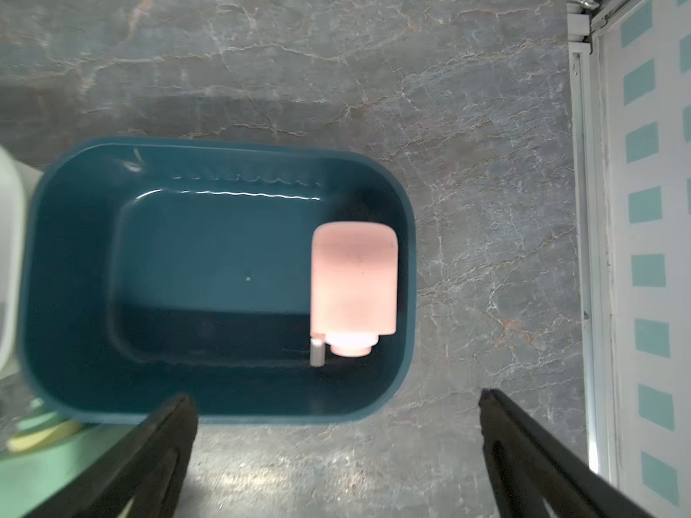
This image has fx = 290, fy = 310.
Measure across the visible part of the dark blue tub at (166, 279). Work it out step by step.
Physical size ≈ 24.7 cm
Edges: (23, 276), (415, 294)
Apparent size = √((415 - 23)² + (294 - 276)²) = 392 px
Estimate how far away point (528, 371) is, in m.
0.26
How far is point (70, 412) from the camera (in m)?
0.17
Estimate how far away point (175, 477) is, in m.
0.09
